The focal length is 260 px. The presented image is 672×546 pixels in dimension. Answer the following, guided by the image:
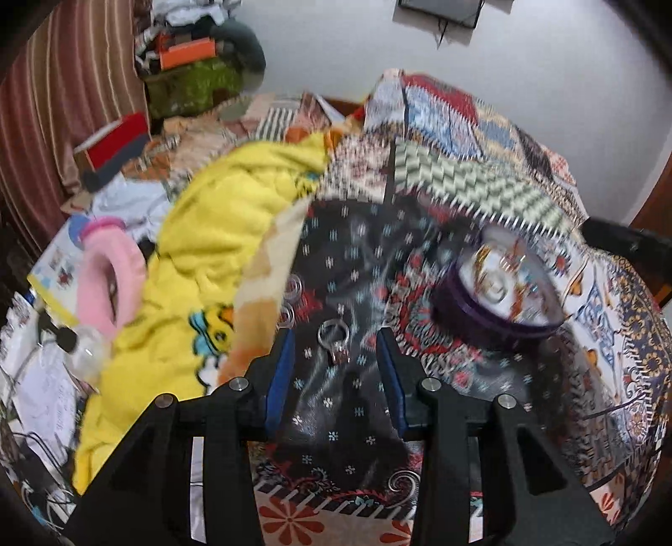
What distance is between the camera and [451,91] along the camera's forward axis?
0.562m

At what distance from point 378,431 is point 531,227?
25.6 cm

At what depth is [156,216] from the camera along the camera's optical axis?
376 millimetres

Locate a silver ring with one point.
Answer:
[335, 341]

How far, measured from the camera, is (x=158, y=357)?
0.187 m

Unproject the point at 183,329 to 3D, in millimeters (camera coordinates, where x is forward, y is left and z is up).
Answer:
(206, 142, -55)

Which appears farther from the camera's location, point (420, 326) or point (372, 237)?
point (372, 237)

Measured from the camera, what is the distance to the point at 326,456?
0.403 ft

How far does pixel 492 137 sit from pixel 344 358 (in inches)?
27.83

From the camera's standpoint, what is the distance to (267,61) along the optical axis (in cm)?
110.6

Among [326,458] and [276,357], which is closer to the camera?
[276,357]

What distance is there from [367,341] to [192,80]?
4.576ft

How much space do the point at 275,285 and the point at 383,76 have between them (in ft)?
2.333

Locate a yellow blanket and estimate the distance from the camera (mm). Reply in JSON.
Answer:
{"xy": [219, 235], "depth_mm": 246}

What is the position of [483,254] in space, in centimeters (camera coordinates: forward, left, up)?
(16.3, -10.4, 1.2)

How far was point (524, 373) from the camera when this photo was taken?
13.0 cm

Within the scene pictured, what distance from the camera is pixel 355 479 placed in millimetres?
112

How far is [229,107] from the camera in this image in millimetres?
768

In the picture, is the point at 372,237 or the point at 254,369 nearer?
the point at 254,369
